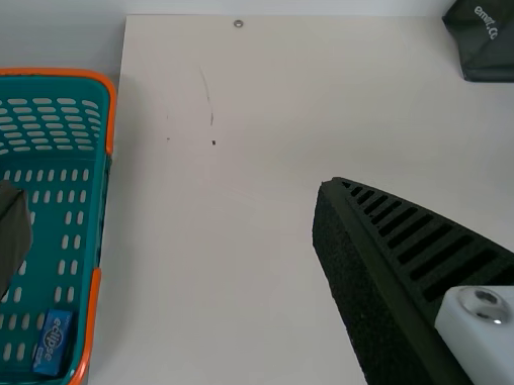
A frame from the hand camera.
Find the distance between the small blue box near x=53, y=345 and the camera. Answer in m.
About 0.499 m.
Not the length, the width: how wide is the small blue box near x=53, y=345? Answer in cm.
About 3.8 cm.
